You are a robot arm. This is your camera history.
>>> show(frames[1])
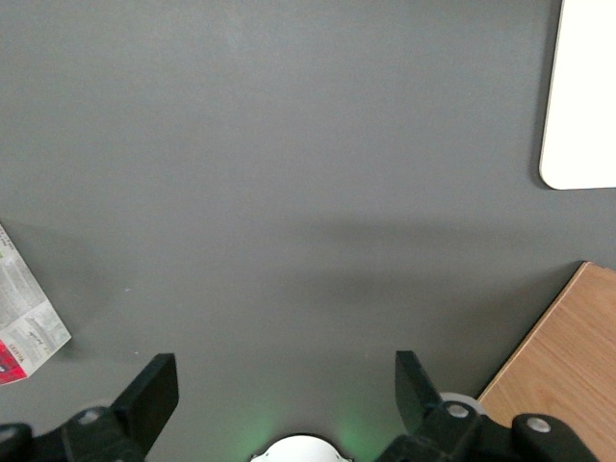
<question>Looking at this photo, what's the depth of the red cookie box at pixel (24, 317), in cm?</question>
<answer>52.9 cm</answer>
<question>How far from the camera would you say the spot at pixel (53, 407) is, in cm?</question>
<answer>64.0 cm</answer>
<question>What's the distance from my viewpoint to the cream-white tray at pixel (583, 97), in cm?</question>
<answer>48.5 cm</answer>
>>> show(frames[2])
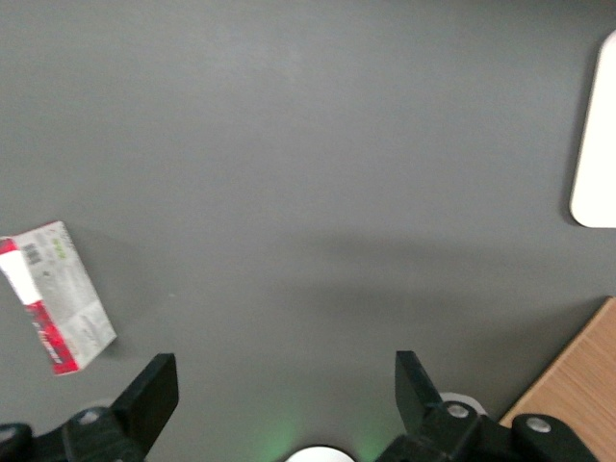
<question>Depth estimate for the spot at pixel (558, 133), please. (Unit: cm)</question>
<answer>51.9 cm</answer>
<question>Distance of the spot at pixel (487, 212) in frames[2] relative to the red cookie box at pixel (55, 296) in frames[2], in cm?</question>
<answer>64.6 cm</answer>
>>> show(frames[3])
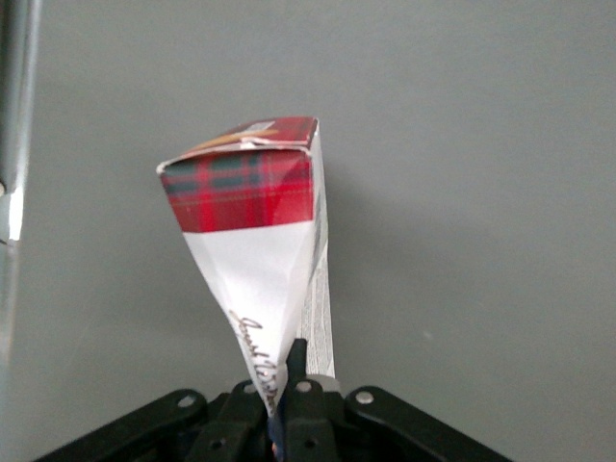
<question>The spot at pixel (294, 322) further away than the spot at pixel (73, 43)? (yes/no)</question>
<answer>No</answer>
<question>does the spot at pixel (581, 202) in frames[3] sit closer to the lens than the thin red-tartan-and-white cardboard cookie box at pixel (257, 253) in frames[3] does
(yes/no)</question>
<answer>No</answer>
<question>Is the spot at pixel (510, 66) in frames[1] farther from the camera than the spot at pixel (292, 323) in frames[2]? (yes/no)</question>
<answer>No</answer>
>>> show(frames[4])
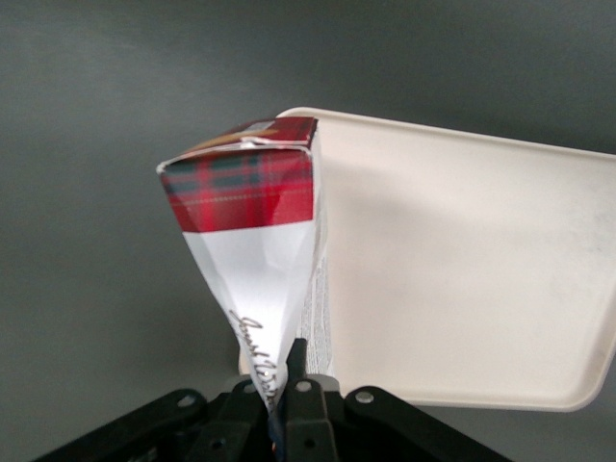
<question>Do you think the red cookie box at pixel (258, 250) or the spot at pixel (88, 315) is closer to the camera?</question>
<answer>The red cookie box at pixel (258, 250)</answer>
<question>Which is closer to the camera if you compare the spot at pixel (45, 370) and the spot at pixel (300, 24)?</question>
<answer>The spot at pixel (300, 24)</answer>
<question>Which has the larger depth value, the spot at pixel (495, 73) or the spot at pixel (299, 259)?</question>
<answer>The spot at pixel (495, 73)</answer>
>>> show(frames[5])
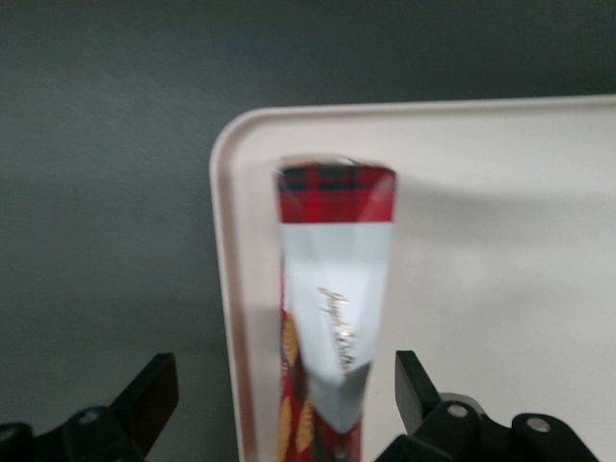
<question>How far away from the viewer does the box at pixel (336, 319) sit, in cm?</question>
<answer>12.9 cm</answer>
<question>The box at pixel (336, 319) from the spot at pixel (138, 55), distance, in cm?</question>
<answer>18.5 cm</answer>
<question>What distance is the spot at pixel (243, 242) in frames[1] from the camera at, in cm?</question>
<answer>54.9 cm</answer>
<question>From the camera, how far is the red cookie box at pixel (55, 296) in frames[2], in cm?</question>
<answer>53.8 cm</answer>
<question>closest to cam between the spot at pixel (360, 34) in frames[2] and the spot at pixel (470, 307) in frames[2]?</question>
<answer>The spot at pixel (360, 34) in frames[2]</answer>
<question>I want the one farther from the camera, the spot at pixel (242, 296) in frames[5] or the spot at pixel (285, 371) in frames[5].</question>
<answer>The spot at pixel (242, 296) in frames[5]</answer>
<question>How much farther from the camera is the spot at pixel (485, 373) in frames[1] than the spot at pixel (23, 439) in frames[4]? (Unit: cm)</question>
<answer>26.4 cm</answer>
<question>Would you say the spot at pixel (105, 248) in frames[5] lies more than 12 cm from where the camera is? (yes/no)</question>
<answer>Yes</answer>
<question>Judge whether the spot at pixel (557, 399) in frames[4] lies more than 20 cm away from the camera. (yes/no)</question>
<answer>Yes</answer>
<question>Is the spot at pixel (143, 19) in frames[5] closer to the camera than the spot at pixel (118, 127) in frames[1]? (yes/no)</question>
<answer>Yes</answer>
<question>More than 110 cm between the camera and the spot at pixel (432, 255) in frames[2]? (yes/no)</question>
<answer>No</answer>
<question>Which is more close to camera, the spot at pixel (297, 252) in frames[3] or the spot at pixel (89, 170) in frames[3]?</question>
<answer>The spot at pixel (297, 252) in frames[3]</answer>
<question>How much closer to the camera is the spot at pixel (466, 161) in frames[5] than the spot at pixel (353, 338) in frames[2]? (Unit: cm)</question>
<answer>39.6 cm</answer>
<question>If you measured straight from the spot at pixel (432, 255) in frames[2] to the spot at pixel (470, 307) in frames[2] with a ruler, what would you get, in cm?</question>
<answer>11.0 cm</answer>
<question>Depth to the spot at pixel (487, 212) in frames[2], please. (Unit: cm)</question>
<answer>55.3 cm</answer>
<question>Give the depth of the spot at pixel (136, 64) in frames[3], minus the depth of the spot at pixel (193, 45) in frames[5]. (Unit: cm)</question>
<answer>7.8 cm</answer>
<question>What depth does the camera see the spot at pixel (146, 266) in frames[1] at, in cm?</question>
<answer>56.0 cm</answer>
